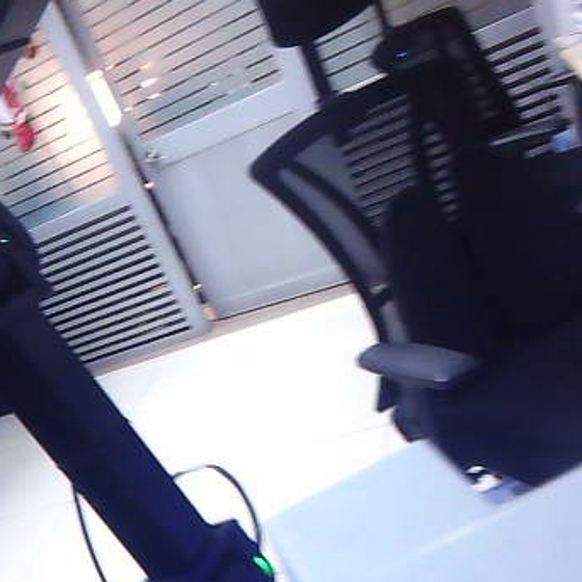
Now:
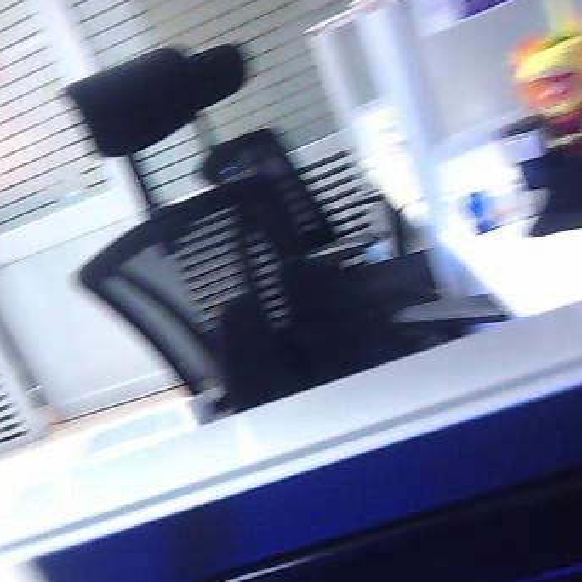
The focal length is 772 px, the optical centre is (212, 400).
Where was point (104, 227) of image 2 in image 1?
[275, 119]
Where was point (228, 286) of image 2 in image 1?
[401, 179]
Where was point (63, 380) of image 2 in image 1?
[226, 277]
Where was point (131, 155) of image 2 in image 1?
[309, 42]
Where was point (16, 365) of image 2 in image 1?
[182, 261]
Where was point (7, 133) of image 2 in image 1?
[180, 26]
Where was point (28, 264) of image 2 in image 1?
[197, 160]
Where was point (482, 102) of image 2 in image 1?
out of view
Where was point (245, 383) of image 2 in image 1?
[412, 275]
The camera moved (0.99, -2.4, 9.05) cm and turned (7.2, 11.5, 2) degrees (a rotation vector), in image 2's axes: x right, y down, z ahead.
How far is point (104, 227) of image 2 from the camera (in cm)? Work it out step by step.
Same point in image 1: (275, 119)
Lens distortion: small
Corrected for the turn = (275, 119) rotated by (-7.2, -11.5, -2) degrees = (112, 224)
Shift in x = 112 - 104 = 8 px, too small to triangulate
Depth ≈ 317.3 cm
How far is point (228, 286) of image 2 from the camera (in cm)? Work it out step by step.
Same point in image 1: (401, 179)
Lens distortion: small
Corrected for the turn = (401, 179) rotated by (-7.2, -11.5, -2) degrees = (234, 282)
Shift in x = 234 - 228 = 6 px, too small to triangulate
Depth ≈ 150.3 cm
